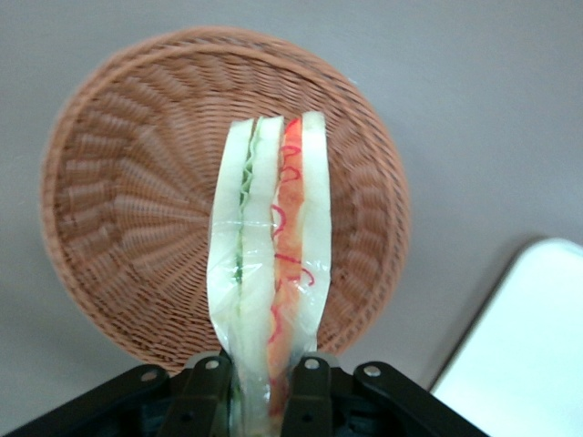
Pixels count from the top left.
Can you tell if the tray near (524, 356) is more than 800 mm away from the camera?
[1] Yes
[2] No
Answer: [2] No
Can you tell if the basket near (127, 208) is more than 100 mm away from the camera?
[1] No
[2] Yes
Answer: [2] Yes
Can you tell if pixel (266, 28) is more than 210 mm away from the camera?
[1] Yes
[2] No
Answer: [1] Yes
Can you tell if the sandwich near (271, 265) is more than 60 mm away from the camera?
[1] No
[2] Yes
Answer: [2] Yes
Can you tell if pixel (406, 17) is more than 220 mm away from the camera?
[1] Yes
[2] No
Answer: [1] Yes
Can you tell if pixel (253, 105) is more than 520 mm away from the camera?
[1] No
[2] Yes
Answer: [1] No
